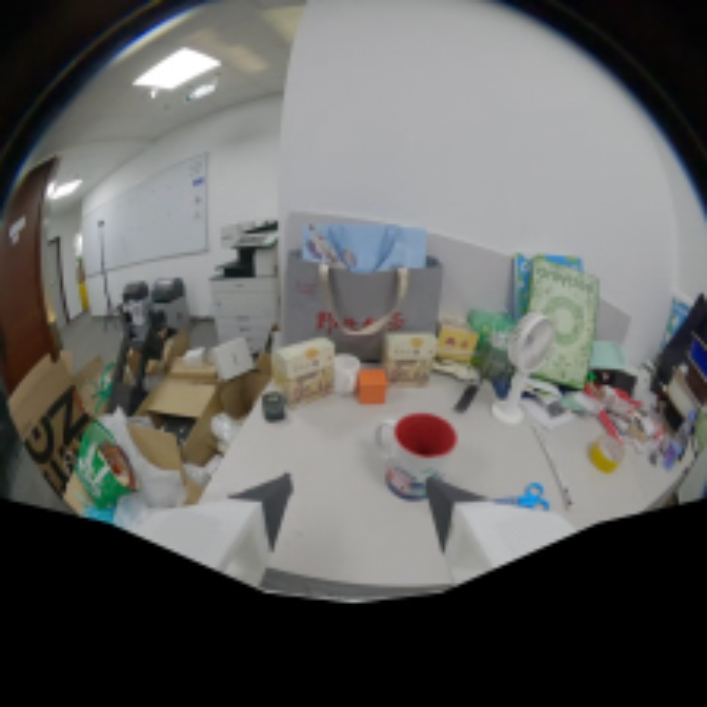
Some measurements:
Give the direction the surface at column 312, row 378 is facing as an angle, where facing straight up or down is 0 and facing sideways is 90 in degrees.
Roughly 88°

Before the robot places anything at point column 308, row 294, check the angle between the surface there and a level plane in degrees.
Roughly 90°

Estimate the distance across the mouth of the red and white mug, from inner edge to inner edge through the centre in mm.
Roughly 76 millimeters

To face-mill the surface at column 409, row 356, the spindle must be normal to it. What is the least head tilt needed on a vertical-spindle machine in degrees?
Roughly 90°

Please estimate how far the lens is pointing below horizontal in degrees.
Roughly 28°

